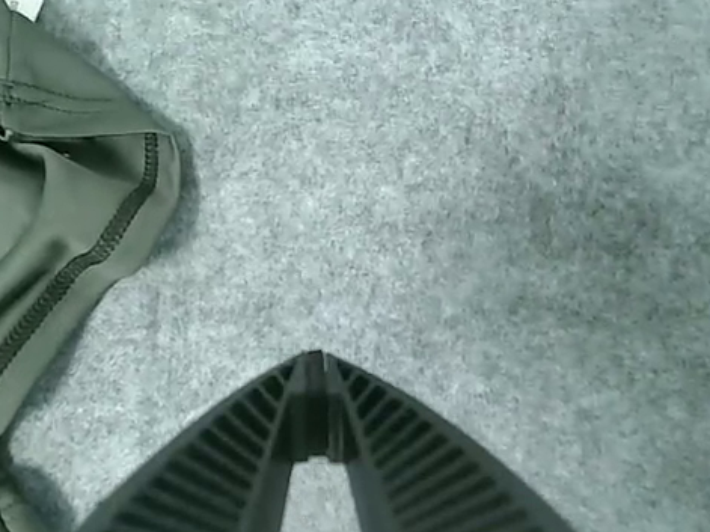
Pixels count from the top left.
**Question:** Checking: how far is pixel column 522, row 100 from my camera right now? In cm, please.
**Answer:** From where the picture was taken, pixel column 522, row 100 is about 25.0 cm away.

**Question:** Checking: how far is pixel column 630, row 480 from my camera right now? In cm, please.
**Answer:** From where the picture was taken, pixel column 630, row 480 is about 23.3 cm away.

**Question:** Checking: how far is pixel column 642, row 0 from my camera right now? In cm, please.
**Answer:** From where the picture was taken, pixel column 642, row 0 is about 24.8 cm away.

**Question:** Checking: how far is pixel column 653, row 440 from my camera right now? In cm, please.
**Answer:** From where the picture was taken, pixel column 653, row 440 is about 23.3 cm away.

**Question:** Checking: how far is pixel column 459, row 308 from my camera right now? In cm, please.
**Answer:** From where the picture was taken, pixel column 459, row 308 is about 24.6 cm away.

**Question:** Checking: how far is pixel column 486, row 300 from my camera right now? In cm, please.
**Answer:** From where the picture was taken, pixel column 486, row 300 is about 24.5 cm away.

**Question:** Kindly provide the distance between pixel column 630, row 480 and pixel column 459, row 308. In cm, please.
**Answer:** Measured in 3D, the distance from pixel column 630, row 480 to pixel column 459, row 308 is 8.2 cm.

